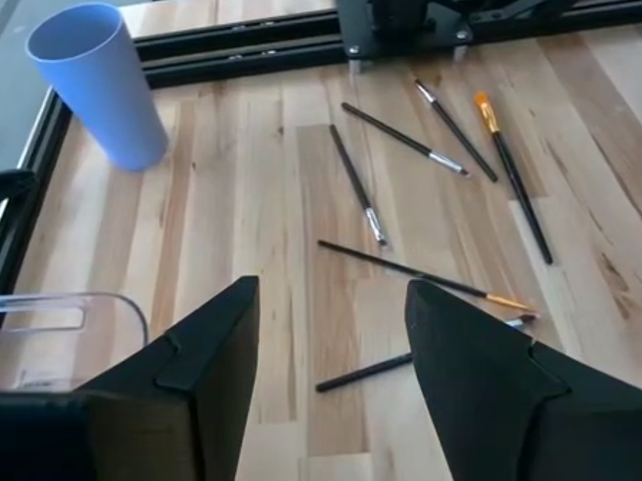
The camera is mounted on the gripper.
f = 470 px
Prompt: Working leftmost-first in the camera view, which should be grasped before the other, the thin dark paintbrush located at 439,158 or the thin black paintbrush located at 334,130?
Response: the thin black paintbrush

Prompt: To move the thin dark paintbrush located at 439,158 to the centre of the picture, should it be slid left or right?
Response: left

